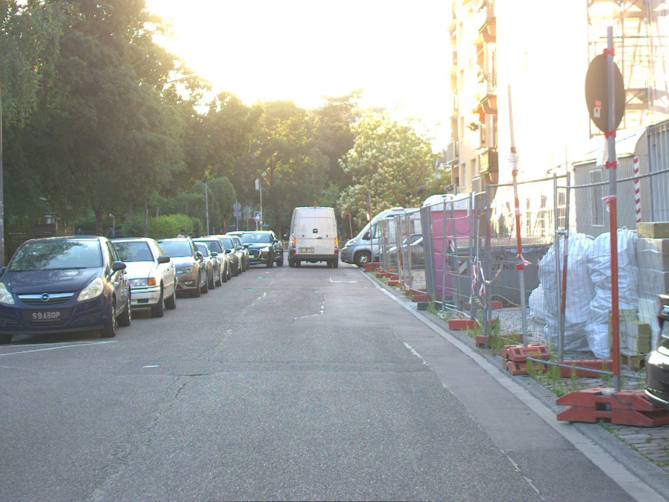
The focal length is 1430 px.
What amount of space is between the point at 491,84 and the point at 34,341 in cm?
5446

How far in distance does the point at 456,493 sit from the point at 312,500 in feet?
2.84

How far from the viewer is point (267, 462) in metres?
9.25

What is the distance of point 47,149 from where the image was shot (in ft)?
147

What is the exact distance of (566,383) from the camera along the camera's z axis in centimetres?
1338

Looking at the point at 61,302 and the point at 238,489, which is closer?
the point at 238,489

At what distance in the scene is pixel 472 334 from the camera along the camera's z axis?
20476mm

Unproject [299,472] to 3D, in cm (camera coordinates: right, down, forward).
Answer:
(-22, 136, 889)

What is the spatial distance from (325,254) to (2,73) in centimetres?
3299

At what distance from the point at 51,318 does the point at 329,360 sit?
482 centimetres

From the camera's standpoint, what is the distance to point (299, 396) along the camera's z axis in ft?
42.8

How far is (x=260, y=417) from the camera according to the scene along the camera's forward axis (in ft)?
37.5

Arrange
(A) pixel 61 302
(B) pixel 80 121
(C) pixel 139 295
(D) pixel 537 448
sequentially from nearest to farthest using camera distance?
(D) pixel 537 448
(A) pixel 61 302
(C) pixel 139 295
(B) pixel 80 121

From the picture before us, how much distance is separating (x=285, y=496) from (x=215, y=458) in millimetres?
1291

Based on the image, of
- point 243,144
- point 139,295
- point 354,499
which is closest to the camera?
point 354,499

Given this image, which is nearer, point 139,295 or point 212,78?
point 139,295

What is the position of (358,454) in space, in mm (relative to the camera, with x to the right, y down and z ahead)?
(160, 1349, 9559)

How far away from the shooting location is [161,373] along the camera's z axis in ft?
50.2

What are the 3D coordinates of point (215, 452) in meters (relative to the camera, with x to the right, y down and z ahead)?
(-0.81, 1.36, 9.76)

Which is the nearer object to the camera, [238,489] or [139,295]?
[238,489]

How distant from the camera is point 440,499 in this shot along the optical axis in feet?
26.7

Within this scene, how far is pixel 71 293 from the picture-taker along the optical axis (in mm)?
19541

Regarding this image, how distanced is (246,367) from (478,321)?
20.2 ft
